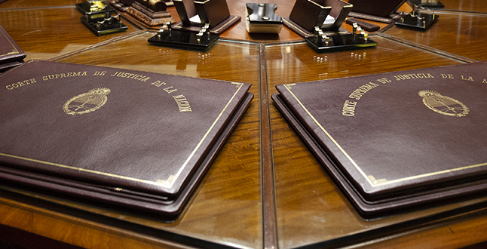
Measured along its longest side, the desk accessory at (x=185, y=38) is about 7.5 in.
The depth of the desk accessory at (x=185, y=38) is 41.9 in.
